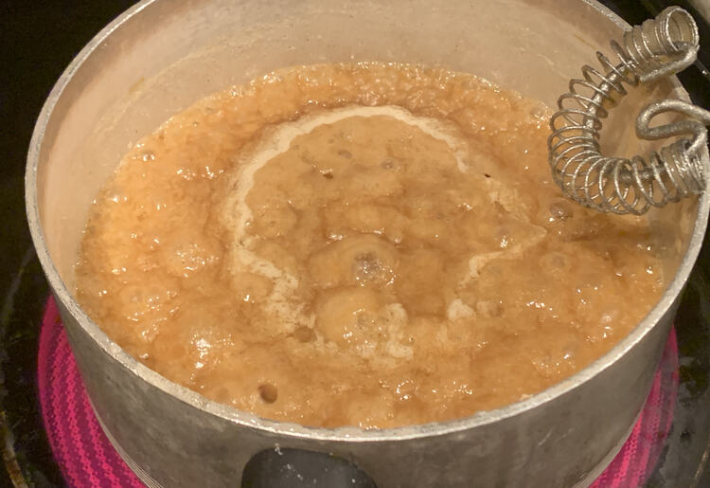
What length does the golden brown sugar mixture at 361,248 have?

165 millimeters

